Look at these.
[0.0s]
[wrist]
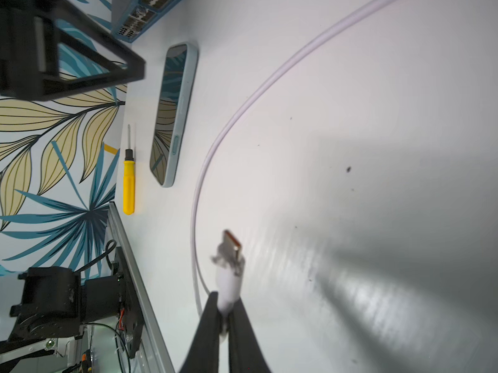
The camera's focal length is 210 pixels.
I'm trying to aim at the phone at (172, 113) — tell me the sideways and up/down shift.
left: 5.8 centimeters, then up: 4.6 centimeters
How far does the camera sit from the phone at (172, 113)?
23.2 centimeters
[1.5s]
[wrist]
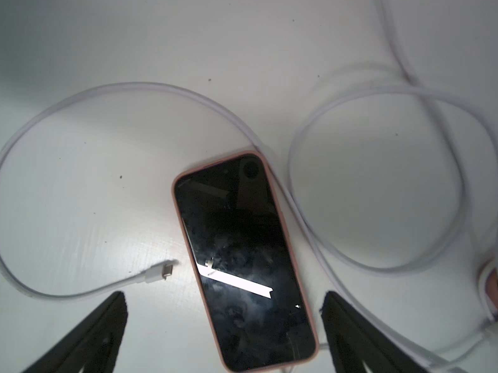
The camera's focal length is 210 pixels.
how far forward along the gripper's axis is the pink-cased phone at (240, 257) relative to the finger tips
5.6 centimeters
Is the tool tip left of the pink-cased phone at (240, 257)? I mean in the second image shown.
yes
